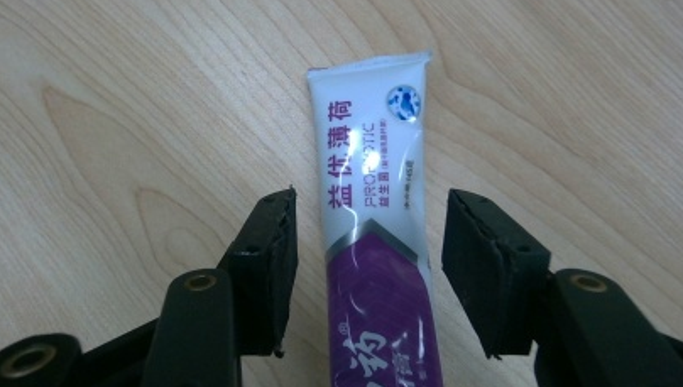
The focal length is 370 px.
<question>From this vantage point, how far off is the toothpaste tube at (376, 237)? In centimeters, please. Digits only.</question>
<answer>11.5</answer>
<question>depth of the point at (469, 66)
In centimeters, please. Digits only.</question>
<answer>14.9</answer>
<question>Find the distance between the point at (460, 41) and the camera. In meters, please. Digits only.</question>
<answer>0.151</answer>
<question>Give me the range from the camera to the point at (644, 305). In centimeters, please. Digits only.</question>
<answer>13.4</answer>
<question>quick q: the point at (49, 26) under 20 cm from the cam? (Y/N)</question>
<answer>Y</answer>
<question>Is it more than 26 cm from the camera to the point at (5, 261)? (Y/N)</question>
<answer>N</answer>
